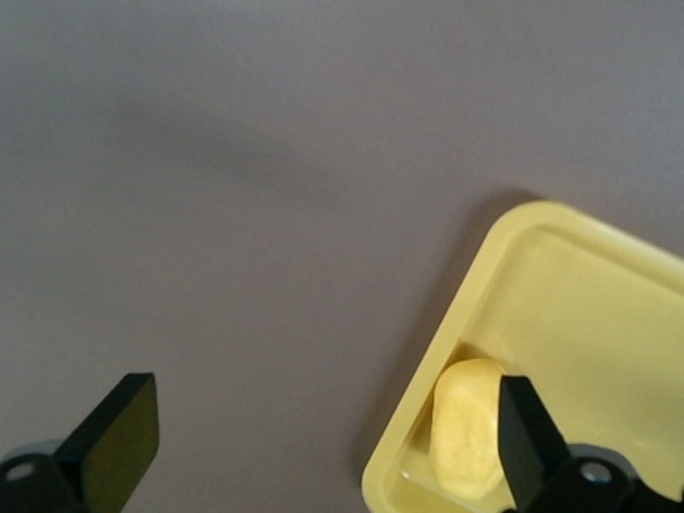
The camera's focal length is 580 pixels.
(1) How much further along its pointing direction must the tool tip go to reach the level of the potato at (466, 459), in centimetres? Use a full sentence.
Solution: The along-axis distance from the fingertips to the potato at (466, 459) works out to 21.3 centimetres.
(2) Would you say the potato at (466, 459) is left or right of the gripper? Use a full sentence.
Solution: Relative to the gripper, the potato at (466, 459) is on the right.
